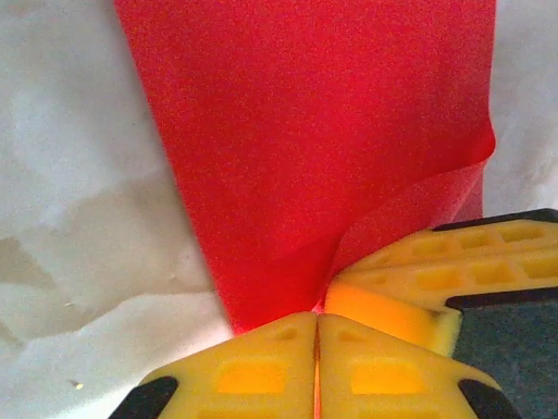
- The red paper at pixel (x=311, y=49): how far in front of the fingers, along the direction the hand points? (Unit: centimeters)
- Roughly 1.9 centimeters ahead of the tips.
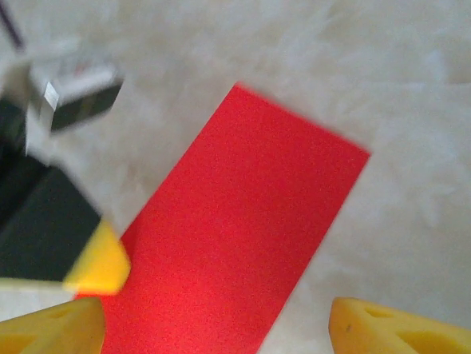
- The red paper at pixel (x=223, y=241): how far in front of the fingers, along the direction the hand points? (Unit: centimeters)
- Roughly 9.5 centimeters ahead of the tips.
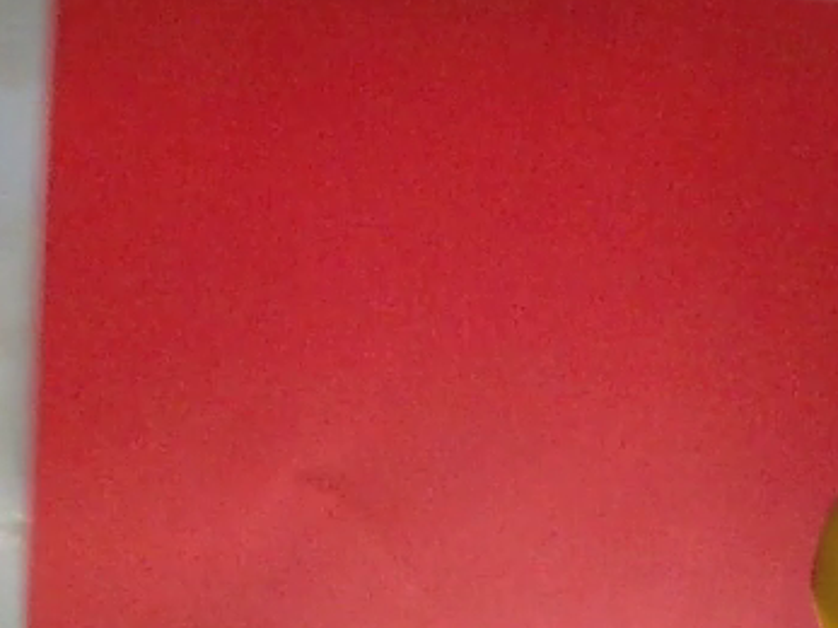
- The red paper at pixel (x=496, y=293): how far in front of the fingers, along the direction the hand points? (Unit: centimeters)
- Roughly 7.0 centimeters ahead of the tips.
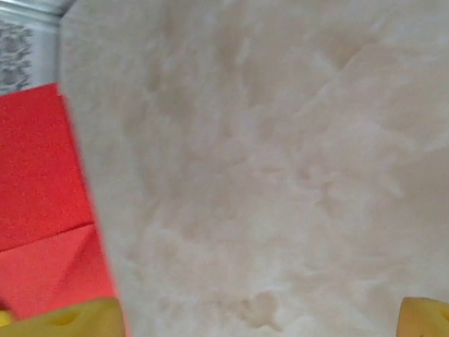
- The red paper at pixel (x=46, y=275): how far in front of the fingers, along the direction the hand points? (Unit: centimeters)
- Roughly 13.7 centimeters ahead of the tips.
